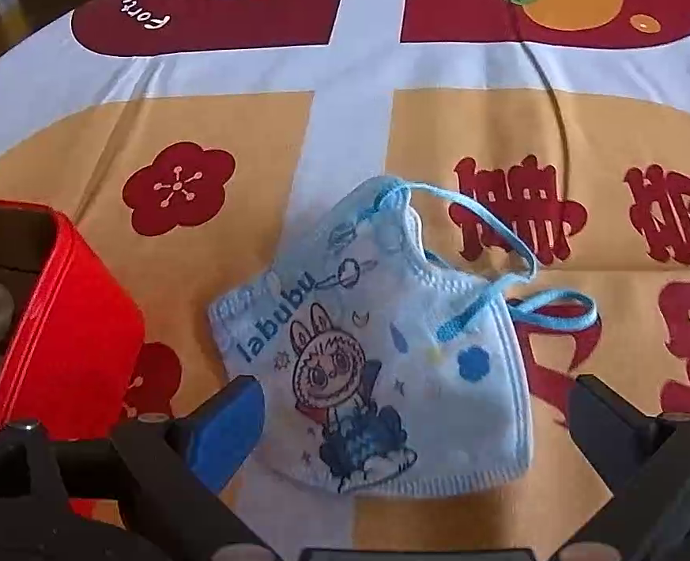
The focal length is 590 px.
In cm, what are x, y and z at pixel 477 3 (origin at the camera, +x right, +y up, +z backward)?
(7.4, 16.0, -31.0)

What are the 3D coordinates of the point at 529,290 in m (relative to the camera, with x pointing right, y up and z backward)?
(0.065, -0.004, -0.203)

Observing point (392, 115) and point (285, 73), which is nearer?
point (392, 115)

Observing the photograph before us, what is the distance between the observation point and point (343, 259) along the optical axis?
195 mm

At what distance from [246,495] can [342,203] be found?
0.104 meters

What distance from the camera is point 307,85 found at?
0.286 metres

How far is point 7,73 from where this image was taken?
1.130 feet

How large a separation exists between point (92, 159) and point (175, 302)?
4.24 inches

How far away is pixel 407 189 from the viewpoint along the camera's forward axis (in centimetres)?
19.6

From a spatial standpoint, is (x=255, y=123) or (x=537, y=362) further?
(x=255, y=123)

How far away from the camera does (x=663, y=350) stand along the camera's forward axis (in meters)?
0.187

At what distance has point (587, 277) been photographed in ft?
0.668

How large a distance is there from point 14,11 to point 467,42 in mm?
1679

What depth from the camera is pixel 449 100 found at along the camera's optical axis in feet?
0.876

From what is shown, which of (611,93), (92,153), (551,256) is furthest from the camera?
(92,153)

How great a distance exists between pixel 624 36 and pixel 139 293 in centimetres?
28.0

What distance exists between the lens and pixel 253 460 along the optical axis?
0.621 feet
